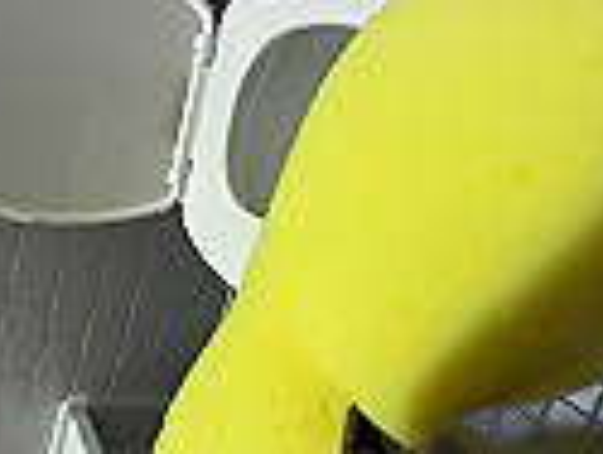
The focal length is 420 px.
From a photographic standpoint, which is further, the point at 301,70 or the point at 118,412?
the point at 118,412

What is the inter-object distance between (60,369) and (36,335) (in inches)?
4.11

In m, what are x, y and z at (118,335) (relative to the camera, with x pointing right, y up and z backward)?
(-0.414, -0.247, -0.966)

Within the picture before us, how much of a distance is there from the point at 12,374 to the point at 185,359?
377 mm

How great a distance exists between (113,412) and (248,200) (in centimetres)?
72.9

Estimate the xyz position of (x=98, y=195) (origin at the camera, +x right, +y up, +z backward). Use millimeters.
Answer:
(-263, 41, -557)

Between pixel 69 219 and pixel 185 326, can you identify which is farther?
pixel 185 326

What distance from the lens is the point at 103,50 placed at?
0.54 metres

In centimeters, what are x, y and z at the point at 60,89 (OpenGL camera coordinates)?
(-29.5, 16.8, -52.6)

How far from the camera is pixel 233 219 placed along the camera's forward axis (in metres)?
0.50

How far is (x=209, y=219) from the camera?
534mm

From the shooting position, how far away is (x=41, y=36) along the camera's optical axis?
1.683 ft

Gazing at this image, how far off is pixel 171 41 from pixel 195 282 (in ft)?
2.01

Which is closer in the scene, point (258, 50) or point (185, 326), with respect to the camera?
point (258, 50)

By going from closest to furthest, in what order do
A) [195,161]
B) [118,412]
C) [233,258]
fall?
[233,258]
[195,161]
[118,412]

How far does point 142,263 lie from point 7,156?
46.1 cm

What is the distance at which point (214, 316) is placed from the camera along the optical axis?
1111 millimetres

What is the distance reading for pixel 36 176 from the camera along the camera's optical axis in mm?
523

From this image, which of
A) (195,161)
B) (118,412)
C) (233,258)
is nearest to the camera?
(233,258)

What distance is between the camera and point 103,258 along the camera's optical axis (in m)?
0.88

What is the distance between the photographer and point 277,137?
23.20 inches

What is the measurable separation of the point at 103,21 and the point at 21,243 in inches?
17.93

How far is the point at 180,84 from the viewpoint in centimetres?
58.3
